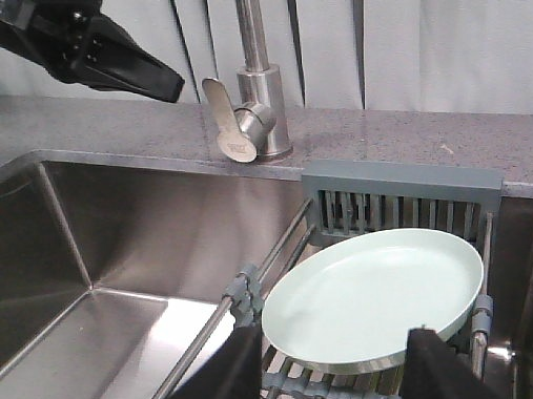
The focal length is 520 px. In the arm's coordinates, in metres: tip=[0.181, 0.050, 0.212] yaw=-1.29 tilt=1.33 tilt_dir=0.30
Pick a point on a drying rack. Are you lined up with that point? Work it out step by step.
Drying rack: pixel (355, 198)
Spot straight below the gripper: below the picture
Error right in the picture ~ 0.014 m
Error up in the picture ~ 0.375 m
Picture right, in the arm's axes = (cos(yaw), sin(yaw)) = (cos(-1.29), sin(-1.29)) = (0.277, -0.961)
Picture up, in the arm's axes = (-sin(yaw), cos(yaw)) = (0.961, 0.277)
Move = error right * picture right + error up * picture up = 0.014 * (0.277, -0.961) + 0.375 * (0.961, 0.277) = (0.364, 0.090) m
Target = tip + move = (0.181, 0.050) + (0.364, 0.090) = (0.545, 0.140) m
Distance to move = sqrt(0.364**2 + 0.090**2) = 0.375 m
Lined up (within 0.02 m)? 0.375 >= 0.02, so no
